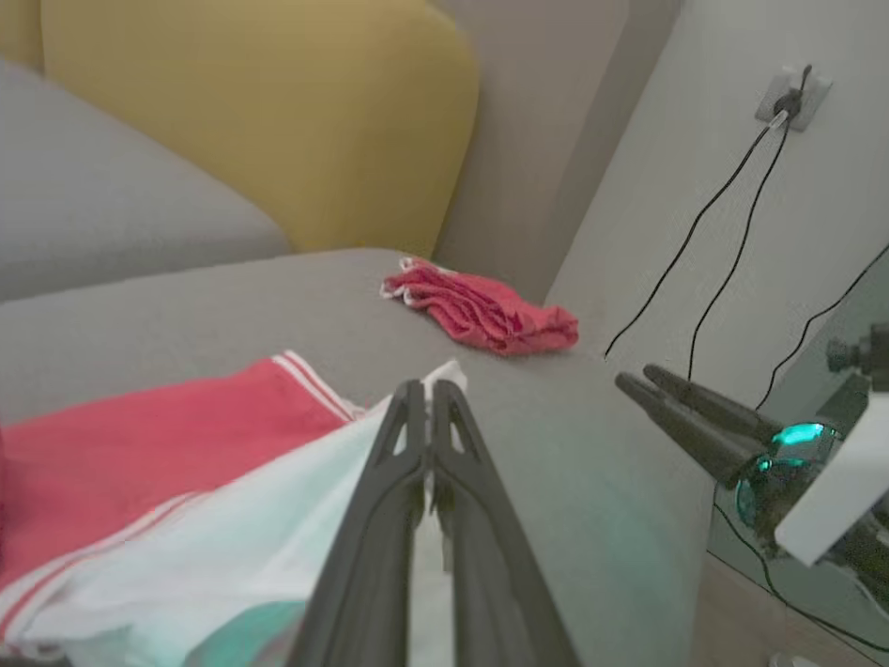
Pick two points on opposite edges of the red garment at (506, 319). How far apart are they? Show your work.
Real span ≈ 21.8 cm
Edge pixels: (384, 282), (576, 341)
Span in the image = √((576 − 384)² + (341 − 282)²) = 201 px
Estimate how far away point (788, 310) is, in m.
0.877
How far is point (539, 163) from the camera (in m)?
0.802
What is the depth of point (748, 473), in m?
0.219
